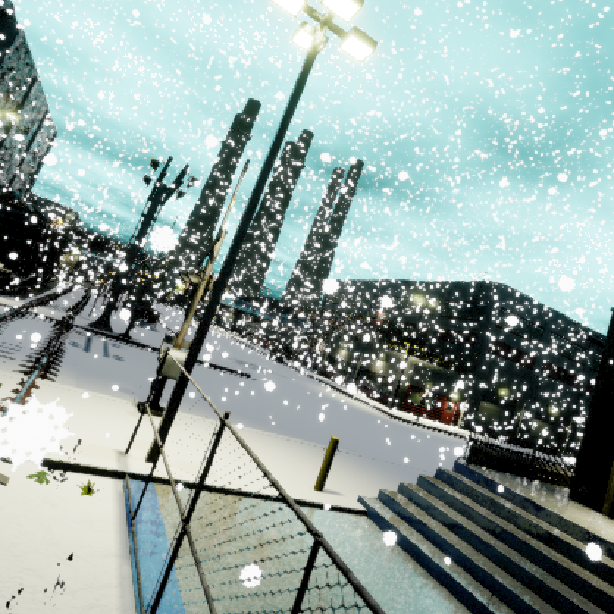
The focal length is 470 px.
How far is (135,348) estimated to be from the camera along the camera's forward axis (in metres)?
27.4

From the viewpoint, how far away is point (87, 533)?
6.57m

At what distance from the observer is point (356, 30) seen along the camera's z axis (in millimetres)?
9993

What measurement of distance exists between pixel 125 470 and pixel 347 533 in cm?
410

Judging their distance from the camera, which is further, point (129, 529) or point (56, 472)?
point (56, 472)

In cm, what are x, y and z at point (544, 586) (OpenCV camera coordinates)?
(383, 446, 738)

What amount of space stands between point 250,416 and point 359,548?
10.3 metres

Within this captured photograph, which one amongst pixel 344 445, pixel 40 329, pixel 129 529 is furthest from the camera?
pixel 40 329

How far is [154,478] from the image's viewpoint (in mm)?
8761

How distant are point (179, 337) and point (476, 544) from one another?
868cm

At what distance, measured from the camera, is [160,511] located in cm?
771

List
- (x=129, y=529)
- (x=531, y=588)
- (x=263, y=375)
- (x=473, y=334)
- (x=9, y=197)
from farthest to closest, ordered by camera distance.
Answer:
(x=473, y=334), (x=9, y=197), (x=263, y=375), (x=531, y=588), (x=129, y=529)

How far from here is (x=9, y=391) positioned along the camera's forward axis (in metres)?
11.1

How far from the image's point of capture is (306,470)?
12.1 m

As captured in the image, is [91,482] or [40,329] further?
[40,329]

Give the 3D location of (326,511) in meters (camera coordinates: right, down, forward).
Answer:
(0.49, 4.16, 9.94)

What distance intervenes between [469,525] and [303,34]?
11310 millimetres

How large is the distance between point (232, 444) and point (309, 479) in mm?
2256

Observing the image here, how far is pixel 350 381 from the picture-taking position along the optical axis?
1936 inches

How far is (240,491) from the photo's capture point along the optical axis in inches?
368

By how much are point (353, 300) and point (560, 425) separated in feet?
112

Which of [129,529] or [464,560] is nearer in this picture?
[129,529]

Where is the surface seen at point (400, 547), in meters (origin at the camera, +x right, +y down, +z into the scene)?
(1.86, 4.58, 9.18)
